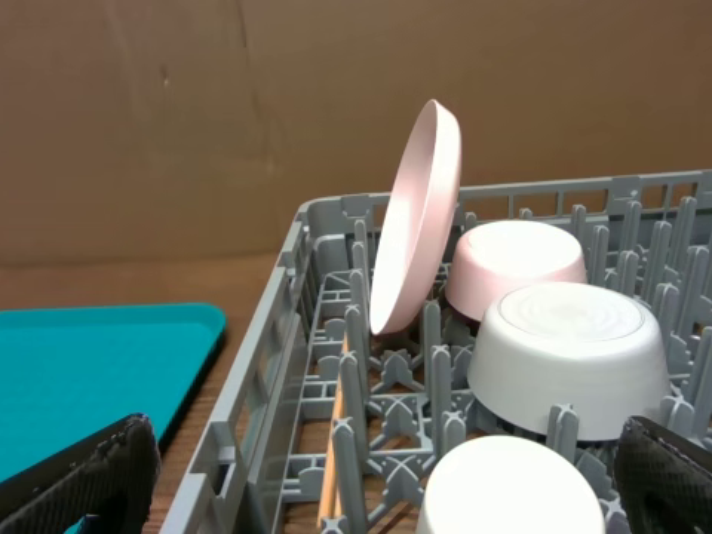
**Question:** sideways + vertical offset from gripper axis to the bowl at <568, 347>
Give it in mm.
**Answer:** The gripper should go 94 millimetres right and 71 millimetres down.

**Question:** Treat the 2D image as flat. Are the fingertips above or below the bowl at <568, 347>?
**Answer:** The fingertips appear below the bowl at <568, 347> in the 2D image.

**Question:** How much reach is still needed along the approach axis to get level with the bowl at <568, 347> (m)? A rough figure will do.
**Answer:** About 0.14 metres.

